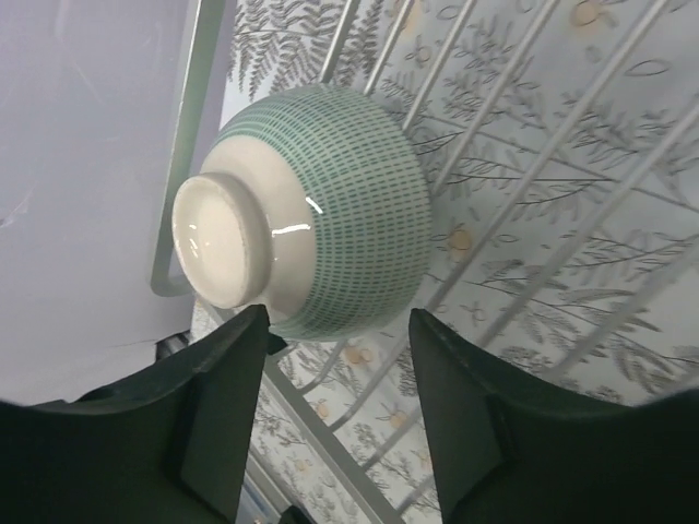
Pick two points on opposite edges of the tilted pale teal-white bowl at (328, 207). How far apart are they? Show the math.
Actual size ≈ 8.4 cm
Opposite edges: (266, 307), (364, 96)
Size in the image = sqrt((364 - 266)^2 + (307 - 96)^2) = 233 px
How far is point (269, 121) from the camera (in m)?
0.147
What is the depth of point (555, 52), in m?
0.157
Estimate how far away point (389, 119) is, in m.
0.151
